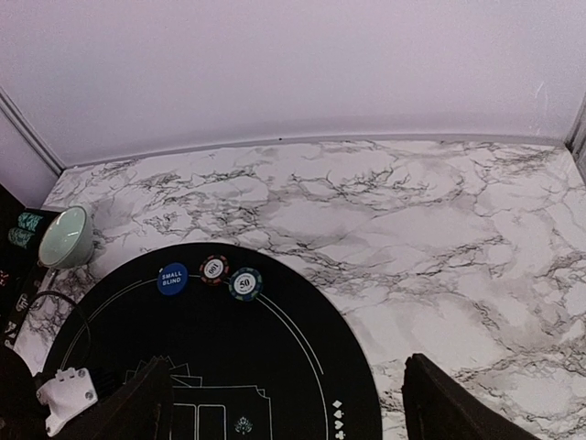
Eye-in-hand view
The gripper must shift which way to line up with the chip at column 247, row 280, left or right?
Left
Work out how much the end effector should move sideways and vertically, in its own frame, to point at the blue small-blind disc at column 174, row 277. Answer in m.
Left by 0.148 metres and down by 0.160 metres
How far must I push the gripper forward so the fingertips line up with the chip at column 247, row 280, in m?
0.230 metres
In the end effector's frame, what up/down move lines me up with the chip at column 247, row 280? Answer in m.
Down by 0.134 metres
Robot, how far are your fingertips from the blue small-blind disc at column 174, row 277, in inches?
13.5 inches
